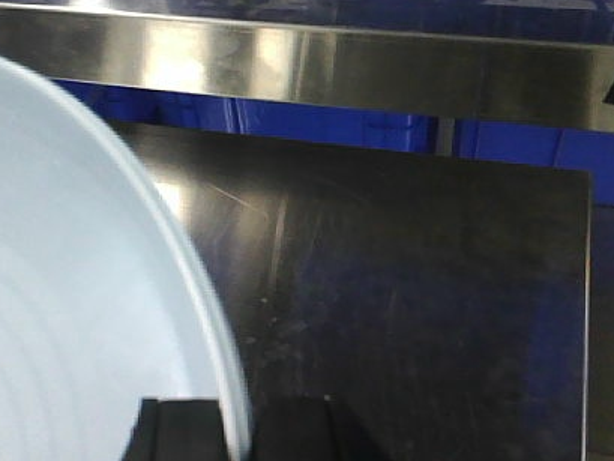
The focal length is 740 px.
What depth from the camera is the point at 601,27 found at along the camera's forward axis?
43.5cm

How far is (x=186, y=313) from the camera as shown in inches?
5.04

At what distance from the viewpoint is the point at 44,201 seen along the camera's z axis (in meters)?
0.15

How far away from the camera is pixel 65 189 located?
14.9 cm

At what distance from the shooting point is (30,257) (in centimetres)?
15.5

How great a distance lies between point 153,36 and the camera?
50.0 cm

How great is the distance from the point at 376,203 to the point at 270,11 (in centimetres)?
14.2

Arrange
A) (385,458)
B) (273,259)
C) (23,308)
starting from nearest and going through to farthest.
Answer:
(385,458), (23,308), (273,259)

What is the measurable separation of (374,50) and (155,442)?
0.39 meters

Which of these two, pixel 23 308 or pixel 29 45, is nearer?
pixel 23 308

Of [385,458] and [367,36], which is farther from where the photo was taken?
[367,36]

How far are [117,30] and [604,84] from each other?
306 mm

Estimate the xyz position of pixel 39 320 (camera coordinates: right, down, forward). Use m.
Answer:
(-0.057, 0.019, 0.154)

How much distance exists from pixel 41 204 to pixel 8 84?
2.6 cm

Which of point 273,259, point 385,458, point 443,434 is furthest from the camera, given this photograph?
point 273,259

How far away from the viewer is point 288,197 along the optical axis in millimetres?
525

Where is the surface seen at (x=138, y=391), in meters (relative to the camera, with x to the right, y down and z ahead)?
(-0.033, 0.032, 0.145)

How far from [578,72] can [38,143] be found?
0.36 meters

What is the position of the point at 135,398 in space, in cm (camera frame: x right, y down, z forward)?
(-3.3, 3.3, 14.3)

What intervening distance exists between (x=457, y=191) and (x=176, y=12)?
0.22m

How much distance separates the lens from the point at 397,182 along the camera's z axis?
1.707 feet

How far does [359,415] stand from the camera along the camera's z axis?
0.39 meters

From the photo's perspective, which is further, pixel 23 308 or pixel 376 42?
pixel 376 42
